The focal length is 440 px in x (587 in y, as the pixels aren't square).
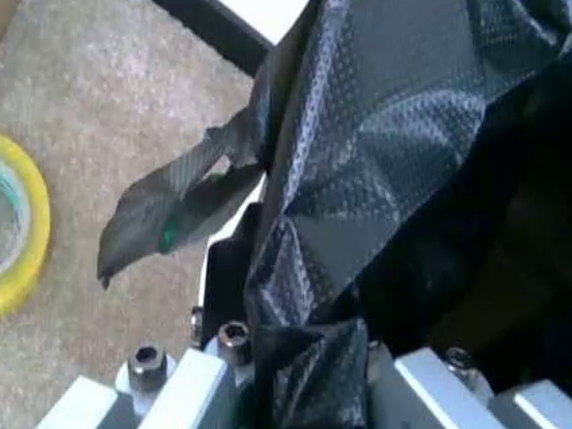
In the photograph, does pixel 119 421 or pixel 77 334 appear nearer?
pixel 119 421

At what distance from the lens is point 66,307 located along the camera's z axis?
1.274ft

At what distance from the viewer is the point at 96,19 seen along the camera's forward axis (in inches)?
18.71

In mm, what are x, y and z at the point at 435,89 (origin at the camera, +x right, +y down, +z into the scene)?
(31, -20, 97)

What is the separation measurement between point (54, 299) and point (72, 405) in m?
0.36

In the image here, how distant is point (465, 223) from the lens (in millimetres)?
111

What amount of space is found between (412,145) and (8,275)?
1.164 ft

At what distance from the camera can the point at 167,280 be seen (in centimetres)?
44.5

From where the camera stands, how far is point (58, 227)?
1.319ft

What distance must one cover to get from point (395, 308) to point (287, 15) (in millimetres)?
431

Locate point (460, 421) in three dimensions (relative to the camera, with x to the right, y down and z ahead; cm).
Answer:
(2.9, 2.6, 7.7)

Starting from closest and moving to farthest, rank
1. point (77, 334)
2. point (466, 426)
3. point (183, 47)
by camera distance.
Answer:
point (466, 426) < point (77, 334) < point (183, 47)

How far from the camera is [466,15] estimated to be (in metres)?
0.10

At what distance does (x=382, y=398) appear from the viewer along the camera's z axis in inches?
3.66

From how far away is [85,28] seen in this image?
0.47m

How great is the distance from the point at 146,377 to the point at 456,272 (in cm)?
8.0

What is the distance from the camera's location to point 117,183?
0.44 m

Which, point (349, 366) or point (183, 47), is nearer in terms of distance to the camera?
point (349, 366)

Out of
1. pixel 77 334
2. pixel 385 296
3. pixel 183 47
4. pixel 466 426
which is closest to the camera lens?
pixel 466 426

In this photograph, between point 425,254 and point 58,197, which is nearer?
point 425,254

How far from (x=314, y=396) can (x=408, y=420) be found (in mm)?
19

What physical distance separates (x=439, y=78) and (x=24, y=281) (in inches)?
14.11

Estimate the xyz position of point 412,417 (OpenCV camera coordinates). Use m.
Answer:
(0.023, 0.029, 0.084)
